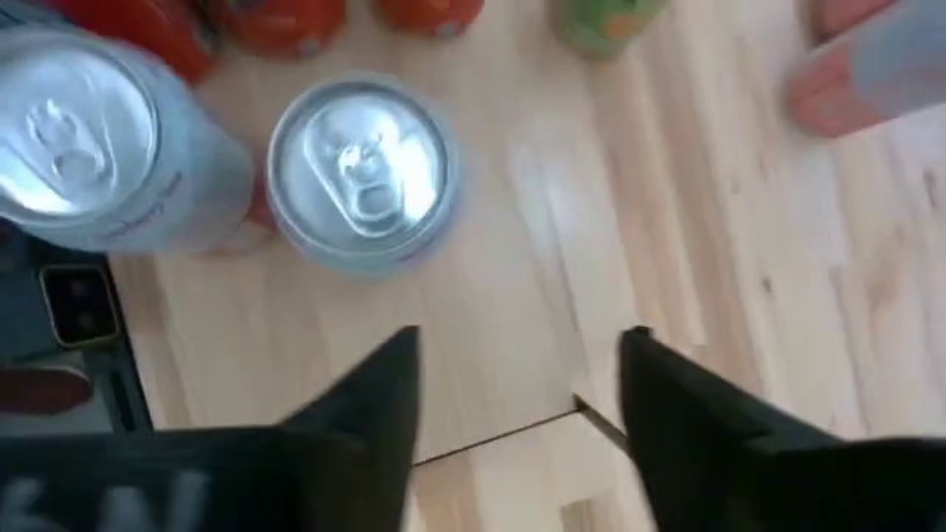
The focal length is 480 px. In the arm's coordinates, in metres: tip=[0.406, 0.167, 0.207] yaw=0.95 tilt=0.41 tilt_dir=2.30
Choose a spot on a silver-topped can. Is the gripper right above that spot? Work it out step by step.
Silver-topped can: pixel (362, 175)
Spot straight below the gripper: (471, 312)
Error right in the picture ≈ -0.045 m
Error up in the picture ≈ 0.051 m
Picture right, in the arm's axes = (cos(yaw), sin(yaw)) = (cos(0.95), sin(0.95)) = (0.582, 0.813)
Picture up, in the arm's axes = (-sin(yaw), cos(yaw)) = (-0.813, 0.582)
Move = error right × picture right + error up × picture up = -0.045 × (0.582, 0.813) + 0.051 × (-0.813, 0.582) = (-0.068, -0.007) m
Goal = tip + move = (0.406, 0.167) + (-0.068, -0.007) = (0.338, 0.160) m
Distance to move = √((-0.068)² + (-0.007)²) = 0.068 m
Lined up (within 0.02 m)? 0.068 ≥ 0.02, so no
